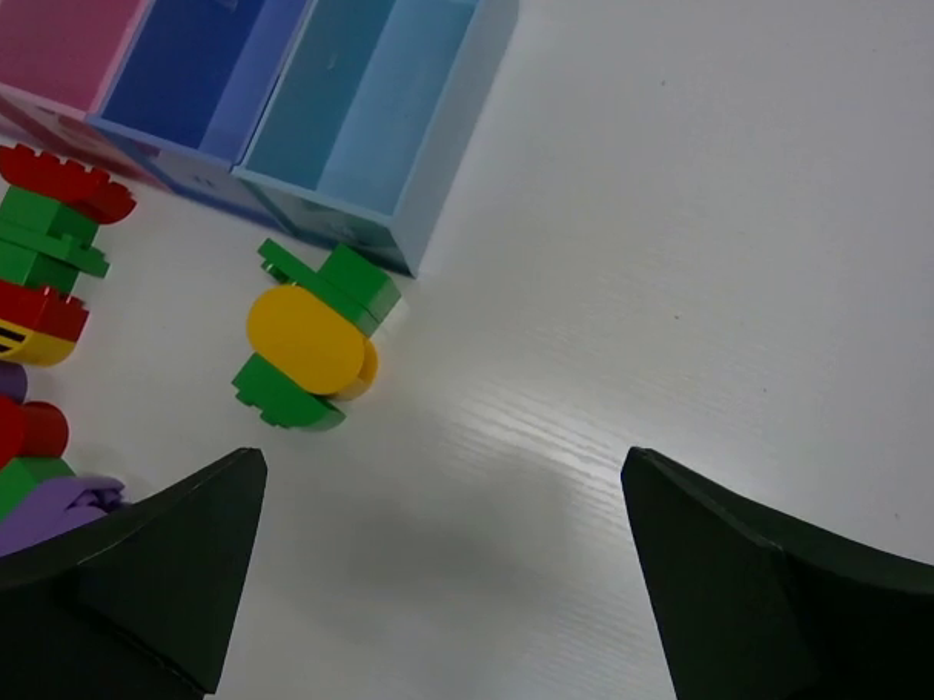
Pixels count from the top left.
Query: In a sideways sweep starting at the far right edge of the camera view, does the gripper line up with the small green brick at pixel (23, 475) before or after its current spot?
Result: After
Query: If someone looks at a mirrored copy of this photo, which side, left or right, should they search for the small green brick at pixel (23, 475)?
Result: Right
